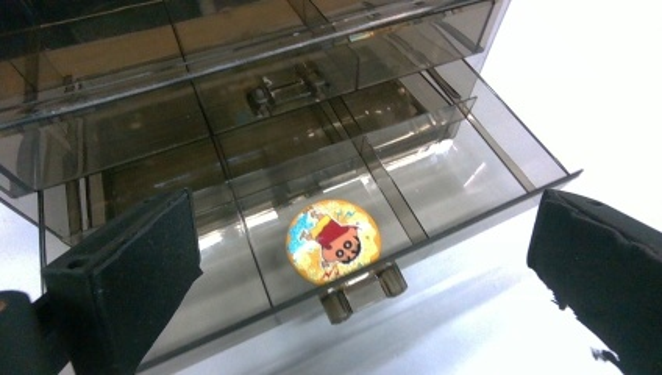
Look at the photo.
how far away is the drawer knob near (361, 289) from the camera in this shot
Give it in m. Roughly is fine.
about 0.14 meters
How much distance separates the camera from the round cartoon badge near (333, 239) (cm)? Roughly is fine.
about 15 centimeters
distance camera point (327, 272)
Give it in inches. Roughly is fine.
about 6 inches
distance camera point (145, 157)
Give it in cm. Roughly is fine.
about 14 centimeters
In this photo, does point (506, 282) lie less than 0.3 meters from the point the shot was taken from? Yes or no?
yes
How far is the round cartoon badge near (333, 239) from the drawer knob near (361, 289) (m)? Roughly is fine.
about 0.03 meters
